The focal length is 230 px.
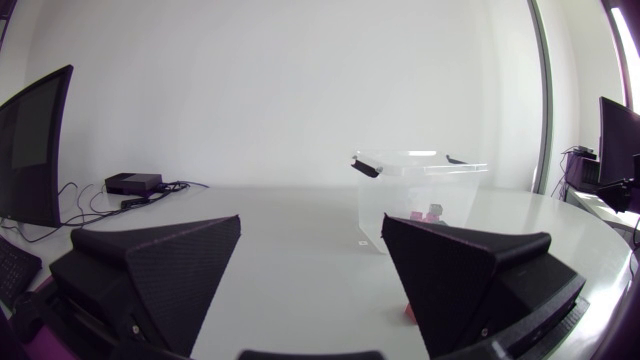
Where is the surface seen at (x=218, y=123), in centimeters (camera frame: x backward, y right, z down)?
(-75.7, -33.0, -14.2)

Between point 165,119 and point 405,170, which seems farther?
point 165,119

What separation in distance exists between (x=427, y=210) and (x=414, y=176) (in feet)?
0.321

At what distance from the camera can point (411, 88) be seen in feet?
2.505

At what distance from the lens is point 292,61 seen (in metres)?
0.726

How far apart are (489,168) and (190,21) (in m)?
1.470

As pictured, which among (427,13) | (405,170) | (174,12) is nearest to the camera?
(405,170)

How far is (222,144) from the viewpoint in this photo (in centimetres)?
77.3

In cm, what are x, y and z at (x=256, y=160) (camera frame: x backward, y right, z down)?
(-79.2, -19.3, -0.9)

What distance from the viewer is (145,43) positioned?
0.665m

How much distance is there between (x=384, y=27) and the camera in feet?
2.332

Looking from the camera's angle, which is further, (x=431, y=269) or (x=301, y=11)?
(x=301, y=11)

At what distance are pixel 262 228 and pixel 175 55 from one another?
28.56 inches

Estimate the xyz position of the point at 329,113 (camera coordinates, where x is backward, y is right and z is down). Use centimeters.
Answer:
(-77.0, 6.5, -17.1)

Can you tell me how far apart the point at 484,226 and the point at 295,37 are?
838 millimetres

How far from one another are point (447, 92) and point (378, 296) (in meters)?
0.824

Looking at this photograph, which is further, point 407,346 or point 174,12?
point 174,12

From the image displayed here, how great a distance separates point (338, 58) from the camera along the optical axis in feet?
2.399

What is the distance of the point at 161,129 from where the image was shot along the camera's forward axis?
2.456ft

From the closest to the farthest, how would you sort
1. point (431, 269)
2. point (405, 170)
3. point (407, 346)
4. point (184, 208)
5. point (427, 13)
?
point (431, 269) → point (407, 346) → point (405, 170) → point (184, 208) → point (427, 13)

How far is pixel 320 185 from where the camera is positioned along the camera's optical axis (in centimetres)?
82.2

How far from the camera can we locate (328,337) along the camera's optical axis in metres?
0.216

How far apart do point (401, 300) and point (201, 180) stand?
0.774m
